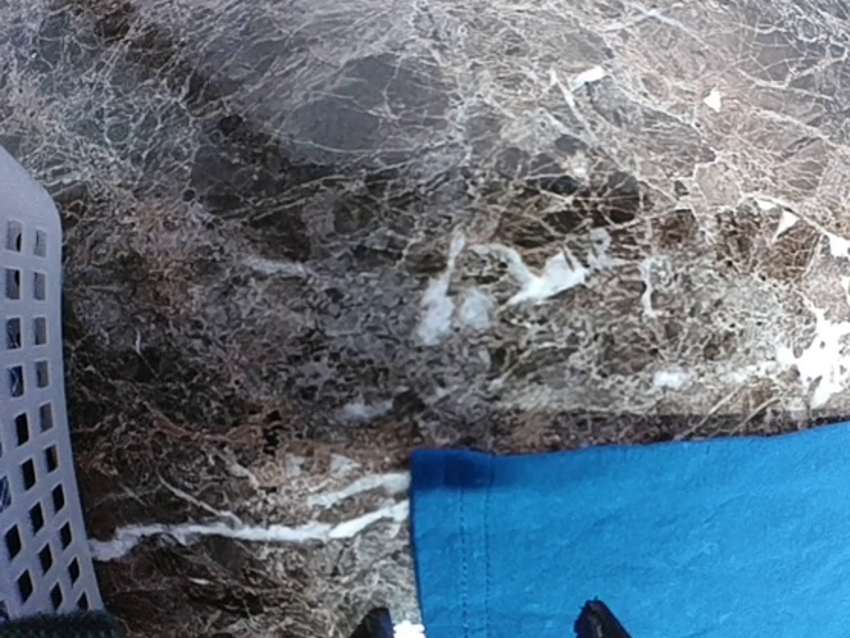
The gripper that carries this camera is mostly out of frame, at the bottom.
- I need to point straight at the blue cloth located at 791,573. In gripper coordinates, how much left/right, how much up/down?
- Right: 10.2 cm, down: 3.7 cm.
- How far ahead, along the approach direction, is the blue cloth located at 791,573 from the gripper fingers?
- 3.6 cm.
